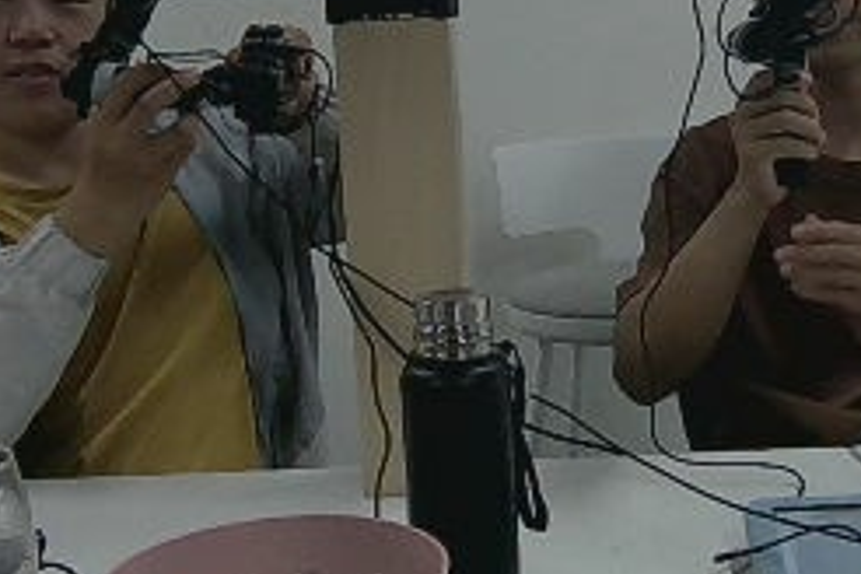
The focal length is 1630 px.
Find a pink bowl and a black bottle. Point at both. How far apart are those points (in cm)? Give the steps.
Pink bowl: at (341, 544), depth ~ 100.2 cm
Black bottle: at (474, 481), depth ~ 101.7 cm
Offset in the image plane ~ 9.0 cm
Depth offset = 101.7 - 100.2 = 1.5 cm
Distance = sqrt(offset in the image plane**2 + depth offset**2) = sqrt(9.0**2 + 1.5**2) = 9.1 cm
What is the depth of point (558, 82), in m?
2.627
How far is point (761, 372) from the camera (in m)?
1.751
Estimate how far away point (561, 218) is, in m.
2.564
